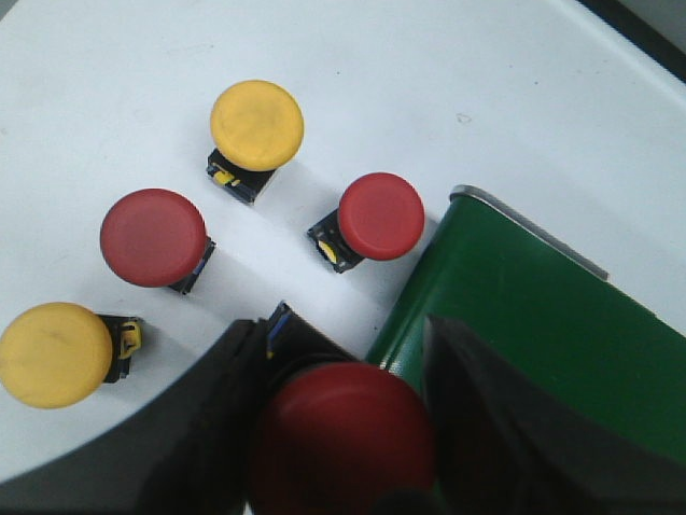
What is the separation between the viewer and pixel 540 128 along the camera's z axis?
0.329 meters

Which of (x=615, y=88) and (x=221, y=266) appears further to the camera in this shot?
(x=615, y=88)

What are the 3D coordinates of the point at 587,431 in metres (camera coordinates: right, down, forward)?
(0.034, 0.024, 0.076)

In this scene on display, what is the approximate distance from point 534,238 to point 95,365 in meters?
0.189

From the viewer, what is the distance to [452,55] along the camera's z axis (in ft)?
1.047

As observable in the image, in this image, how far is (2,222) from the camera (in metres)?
0.258

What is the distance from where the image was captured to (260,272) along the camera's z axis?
0.283m

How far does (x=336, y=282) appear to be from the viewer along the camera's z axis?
292 millimetres

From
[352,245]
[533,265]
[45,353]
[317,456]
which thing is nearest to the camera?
[317,456]

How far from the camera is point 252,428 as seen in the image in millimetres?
106

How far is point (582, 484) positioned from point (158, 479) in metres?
0.050

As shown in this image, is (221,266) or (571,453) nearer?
(571,453)

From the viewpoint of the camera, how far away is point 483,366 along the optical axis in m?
0.098

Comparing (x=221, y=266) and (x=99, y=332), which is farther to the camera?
(x=221, y=266)

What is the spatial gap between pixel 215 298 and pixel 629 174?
27.0 centimetres

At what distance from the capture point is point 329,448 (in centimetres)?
9.8

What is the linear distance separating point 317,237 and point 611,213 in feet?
0.658

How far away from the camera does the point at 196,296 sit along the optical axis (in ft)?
0.903

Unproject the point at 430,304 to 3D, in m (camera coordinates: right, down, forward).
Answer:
(0.038, 0.020, 0.230)

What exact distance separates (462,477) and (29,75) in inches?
11.02

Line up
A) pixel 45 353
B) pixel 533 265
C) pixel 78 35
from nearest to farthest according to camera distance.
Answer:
pixel 45 353 → pixel 533 265 → pixel 78 35

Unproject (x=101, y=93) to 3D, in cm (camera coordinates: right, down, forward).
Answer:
(-12.5, -8.5, 27.3)
